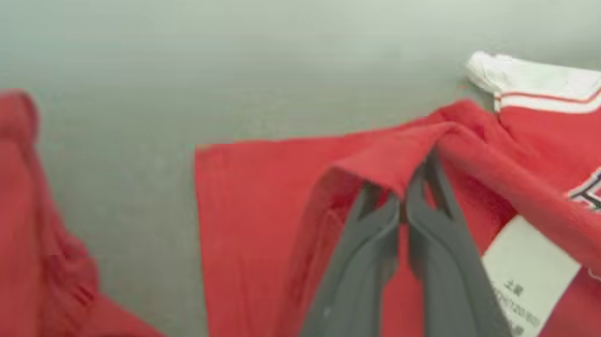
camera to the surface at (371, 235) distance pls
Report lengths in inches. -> ~2.9 in
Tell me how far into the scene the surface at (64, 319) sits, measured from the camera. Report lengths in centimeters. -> ~17.1 cm
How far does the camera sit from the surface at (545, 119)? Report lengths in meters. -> ~0.294 m
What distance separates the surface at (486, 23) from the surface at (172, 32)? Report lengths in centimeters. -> ~36.6 cm
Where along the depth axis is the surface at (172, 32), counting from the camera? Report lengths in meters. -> ~0.423 m
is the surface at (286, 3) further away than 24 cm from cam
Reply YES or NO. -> YES
